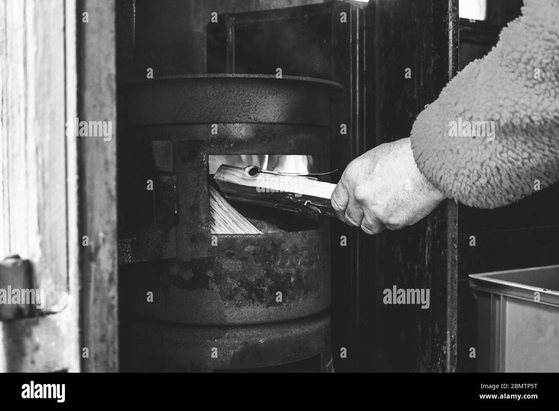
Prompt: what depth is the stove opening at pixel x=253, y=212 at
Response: About 119.4 cm from the camera.

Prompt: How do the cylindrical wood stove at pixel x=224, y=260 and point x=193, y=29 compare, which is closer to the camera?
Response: Should be the cylindrical wood stove at pixel x=224, y=260.

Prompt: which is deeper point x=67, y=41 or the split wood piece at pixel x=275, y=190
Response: The split wood piece at pixel x=275, y=190, I'd say.

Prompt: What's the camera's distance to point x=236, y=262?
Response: Maybe 113.0 cm.

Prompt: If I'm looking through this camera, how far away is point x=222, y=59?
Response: 132.8 cm or so.

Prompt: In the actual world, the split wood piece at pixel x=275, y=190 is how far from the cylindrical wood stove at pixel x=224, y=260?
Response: Somewhere around 11.7 cm.

